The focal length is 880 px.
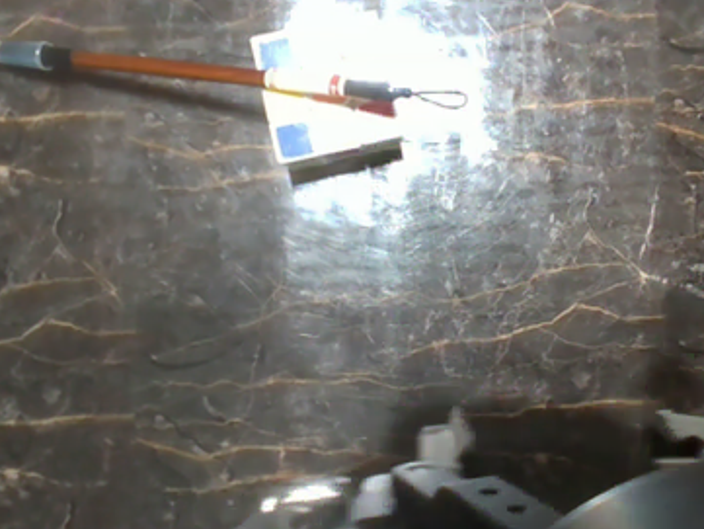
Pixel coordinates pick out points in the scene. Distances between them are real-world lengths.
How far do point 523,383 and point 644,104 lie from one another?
0.149m

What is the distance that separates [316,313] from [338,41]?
133 mm

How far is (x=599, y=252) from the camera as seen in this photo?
16.77 inches

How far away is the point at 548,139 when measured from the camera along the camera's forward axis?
0.426 meters

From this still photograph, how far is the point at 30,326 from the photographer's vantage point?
44.1 centimetres

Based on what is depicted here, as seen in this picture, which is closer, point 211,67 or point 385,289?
point 211,67

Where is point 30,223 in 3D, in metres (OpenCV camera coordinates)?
(-0.155, -0.020, 0.440)

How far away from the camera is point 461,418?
432 mm

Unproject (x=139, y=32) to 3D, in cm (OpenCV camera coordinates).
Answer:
(-10.3, -11.3, 43.4)

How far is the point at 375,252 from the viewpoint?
43.2 cm

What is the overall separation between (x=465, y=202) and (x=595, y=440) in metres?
0.133

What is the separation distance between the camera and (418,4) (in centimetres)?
42.7

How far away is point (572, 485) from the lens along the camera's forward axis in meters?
0.431

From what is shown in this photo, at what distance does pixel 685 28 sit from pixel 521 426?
0.691 ft

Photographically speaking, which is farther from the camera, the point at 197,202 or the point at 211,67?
the point at 197,202

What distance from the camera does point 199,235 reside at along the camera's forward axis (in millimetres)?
436

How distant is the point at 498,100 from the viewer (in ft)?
1.399

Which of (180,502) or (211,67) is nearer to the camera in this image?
(211,67)

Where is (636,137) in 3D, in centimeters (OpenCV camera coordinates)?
(13.9, -6.2, 42.3)

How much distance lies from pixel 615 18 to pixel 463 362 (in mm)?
184

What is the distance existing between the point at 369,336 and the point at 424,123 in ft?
0.353
